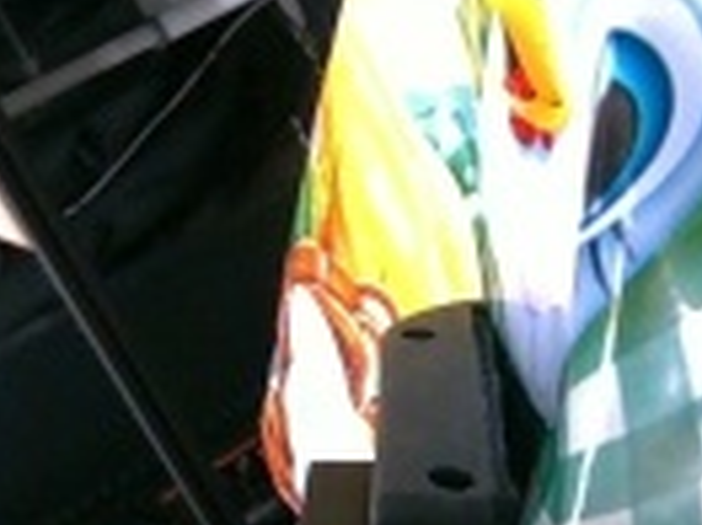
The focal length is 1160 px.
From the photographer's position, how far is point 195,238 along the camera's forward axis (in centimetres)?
189.3

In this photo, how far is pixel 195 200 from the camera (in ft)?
6.319

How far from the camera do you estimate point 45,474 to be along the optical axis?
172.8 cm

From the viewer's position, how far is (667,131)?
6.6 cm

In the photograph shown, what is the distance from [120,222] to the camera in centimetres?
186.4

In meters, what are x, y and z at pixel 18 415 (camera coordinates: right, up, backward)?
(-0.457, -0.216, -1.645)

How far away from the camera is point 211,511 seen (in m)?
1.195

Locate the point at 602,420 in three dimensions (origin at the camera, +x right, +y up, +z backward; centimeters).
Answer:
(1.5, -1.0, -6.8)

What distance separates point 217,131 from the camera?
75.65 inches

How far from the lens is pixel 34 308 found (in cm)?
174.0

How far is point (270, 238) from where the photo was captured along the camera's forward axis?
194.8 cm

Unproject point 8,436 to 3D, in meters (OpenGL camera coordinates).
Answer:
(-0.475, -0.247, -1.653)
